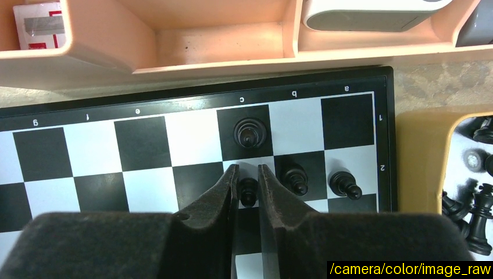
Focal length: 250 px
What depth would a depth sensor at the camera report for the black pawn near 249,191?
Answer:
151 millimetres
